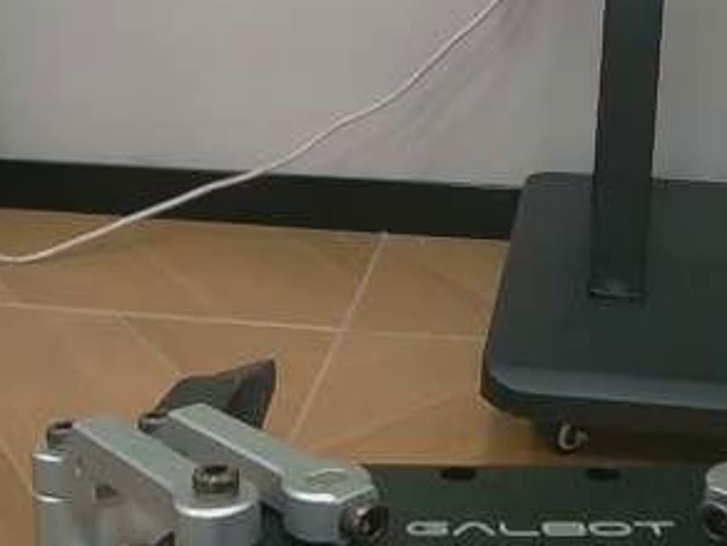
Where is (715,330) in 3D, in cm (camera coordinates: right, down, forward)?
(24.7, 4.0, 66.8)

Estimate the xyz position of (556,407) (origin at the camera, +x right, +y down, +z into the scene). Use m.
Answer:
(0.122, 0.084, 0.614)

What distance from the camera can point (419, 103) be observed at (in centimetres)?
101.9

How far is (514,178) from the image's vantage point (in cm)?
103.0

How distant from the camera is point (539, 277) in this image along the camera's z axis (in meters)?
0.753

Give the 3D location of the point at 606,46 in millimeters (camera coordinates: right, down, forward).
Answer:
(174, -162, 673)

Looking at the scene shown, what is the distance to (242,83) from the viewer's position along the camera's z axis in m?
1.049

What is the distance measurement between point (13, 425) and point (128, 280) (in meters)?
0.248

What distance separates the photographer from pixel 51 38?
1073 millimetres

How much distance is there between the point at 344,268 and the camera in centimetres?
99.6

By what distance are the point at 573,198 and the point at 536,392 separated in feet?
1.142

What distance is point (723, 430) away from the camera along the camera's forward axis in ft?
1.954

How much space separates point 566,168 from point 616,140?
332mm

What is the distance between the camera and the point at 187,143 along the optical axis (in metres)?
1.089

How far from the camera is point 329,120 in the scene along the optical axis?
104.9 cm

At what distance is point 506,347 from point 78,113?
646 mm
